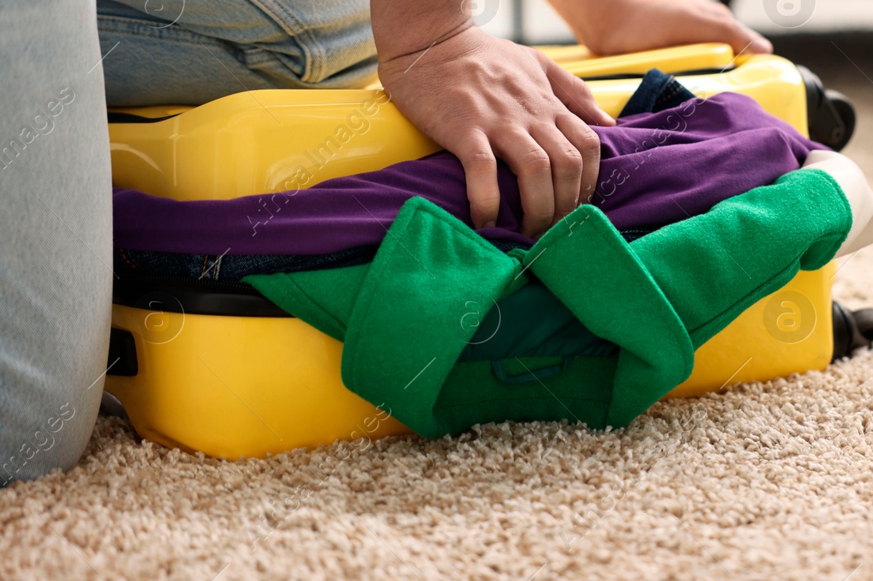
the overstuffed suitcase at (333, 133) span = 50.6 centimeters
sensor-to-purple folded clothing distance = 110.1 centimeters
